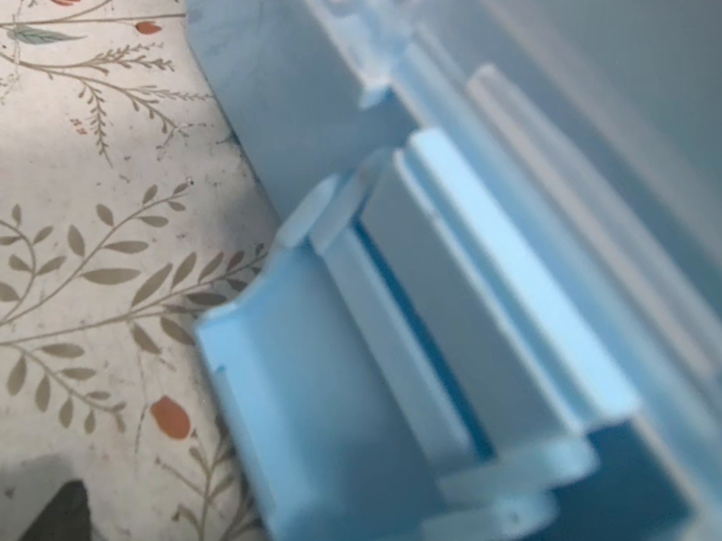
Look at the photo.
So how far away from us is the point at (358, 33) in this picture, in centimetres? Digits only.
6.8
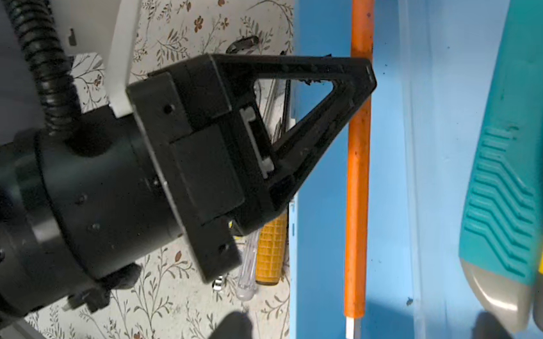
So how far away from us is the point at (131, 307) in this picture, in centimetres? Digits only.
52.4
